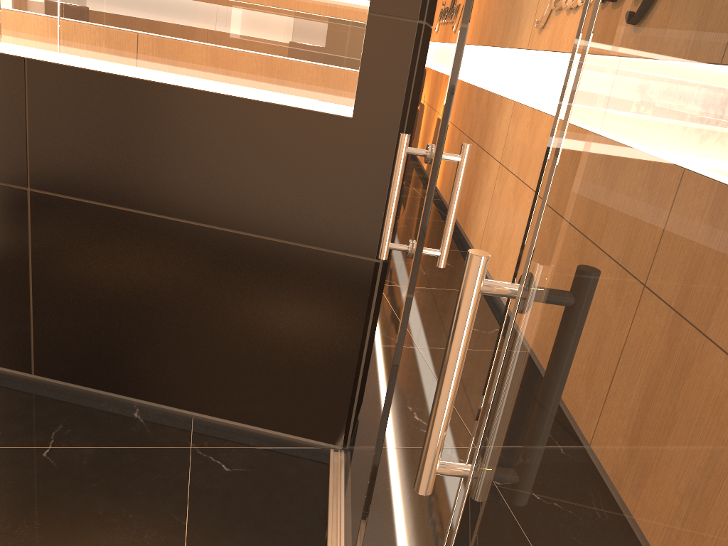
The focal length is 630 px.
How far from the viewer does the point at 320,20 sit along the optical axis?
221cm

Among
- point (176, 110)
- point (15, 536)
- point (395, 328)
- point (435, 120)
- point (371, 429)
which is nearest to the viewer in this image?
point (435, 120)

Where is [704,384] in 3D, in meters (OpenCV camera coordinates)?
(0.18, 0.06, 0.33)

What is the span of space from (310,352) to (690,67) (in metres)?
2.34

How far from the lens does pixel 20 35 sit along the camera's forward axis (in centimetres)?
239

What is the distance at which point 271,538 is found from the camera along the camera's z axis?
89.8 inches

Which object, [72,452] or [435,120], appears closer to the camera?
[435,120]

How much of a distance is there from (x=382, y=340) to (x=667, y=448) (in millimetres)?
1537

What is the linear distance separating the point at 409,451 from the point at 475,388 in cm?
79

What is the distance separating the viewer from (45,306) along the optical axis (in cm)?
276

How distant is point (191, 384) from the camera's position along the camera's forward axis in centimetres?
278

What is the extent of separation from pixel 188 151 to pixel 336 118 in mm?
601

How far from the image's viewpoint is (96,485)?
7.83 feet

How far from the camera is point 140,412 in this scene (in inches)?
112

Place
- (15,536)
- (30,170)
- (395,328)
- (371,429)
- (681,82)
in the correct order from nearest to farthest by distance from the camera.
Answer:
(681,82) → (395,328) → (371,429) → (15,536) → (30,170)

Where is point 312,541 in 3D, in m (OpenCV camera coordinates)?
(-0.19, 0.98, 2.30)

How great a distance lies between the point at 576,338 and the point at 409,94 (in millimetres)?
1733

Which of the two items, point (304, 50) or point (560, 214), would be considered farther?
point (304, 50)

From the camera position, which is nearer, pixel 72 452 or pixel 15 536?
pixel 15 536

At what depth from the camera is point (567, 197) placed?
55 centimetres

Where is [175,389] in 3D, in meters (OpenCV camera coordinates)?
(-0.84, 0.52, 2.80)

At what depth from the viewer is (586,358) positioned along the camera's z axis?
47cm

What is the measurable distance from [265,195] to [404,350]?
1.73 meters
